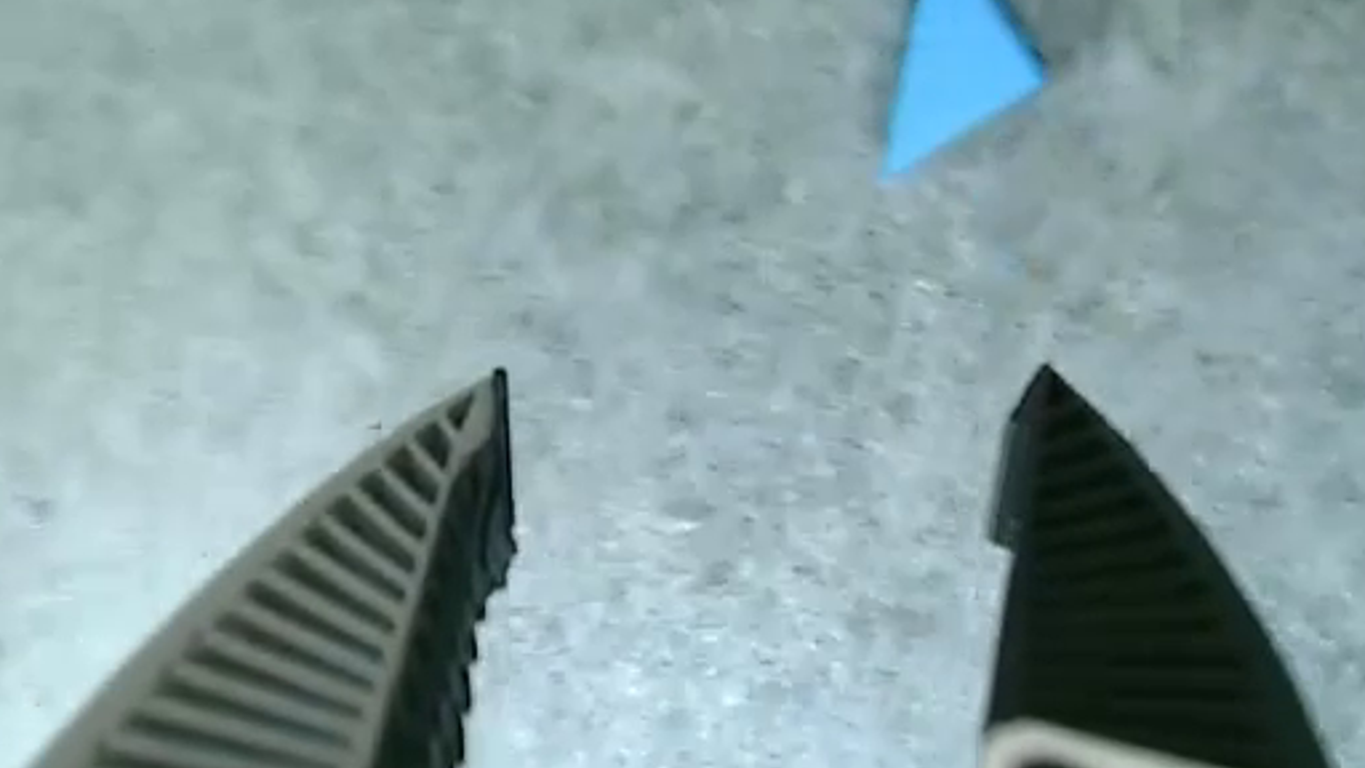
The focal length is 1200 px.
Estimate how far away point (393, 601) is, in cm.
9.7
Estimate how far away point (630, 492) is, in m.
0.278
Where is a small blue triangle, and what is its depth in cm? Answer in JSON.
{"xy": [971, 65], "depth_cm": 21.9}
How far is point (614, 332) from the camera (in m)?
0.265
